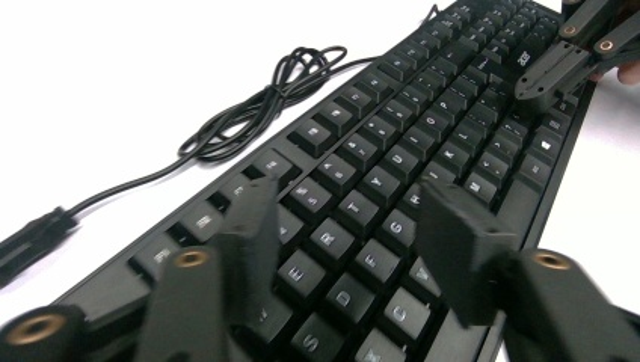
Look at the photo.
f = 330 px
closer to camera (point (x=12, y=186) vs point (x=310, y=312)): Point (x=310, y=312).
viewer distance to point (x=538, y=89): 18.4 cm.
point (x=231, y=94) depth (from camera): 20.2 cm.
closest between point (x=346, y=107) and point (x=379, y=35): Point (x=346, y=107).
